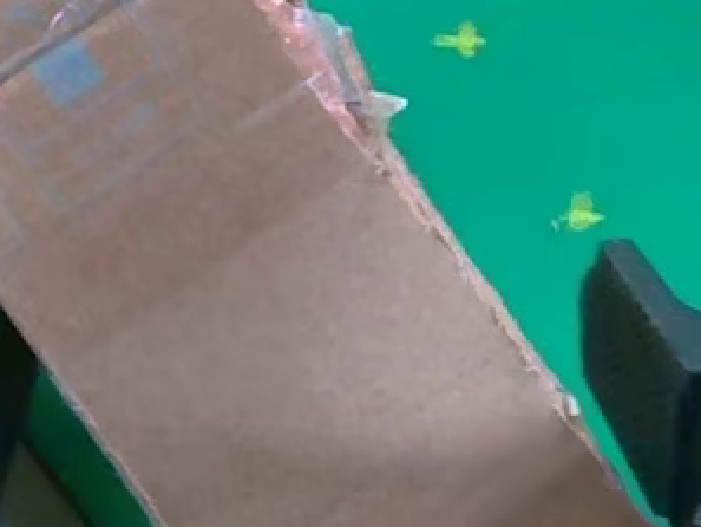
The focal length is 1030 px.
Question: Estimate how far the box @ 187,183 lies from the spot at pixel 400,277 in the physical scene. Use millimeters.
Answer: Estimated: 28 millimeters.

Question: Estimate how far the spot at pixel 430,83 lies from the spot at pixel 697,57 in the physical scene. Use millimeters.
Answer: Estimated: 102 millimeters.

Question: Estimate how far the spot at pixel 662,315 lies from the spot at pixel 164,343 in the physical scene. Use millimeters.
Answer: Estimated: 65 millimeters.

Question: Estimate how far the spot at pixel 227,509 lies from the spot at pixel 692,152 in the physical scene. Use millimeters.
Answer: Estimated: 316 millimeters.

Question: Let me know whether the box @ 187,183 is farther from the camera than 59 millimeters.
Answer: Yes.

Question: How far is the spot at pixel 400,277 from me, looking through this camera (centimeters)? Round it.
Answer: Roughly 13 centimeters from the viewpoint.

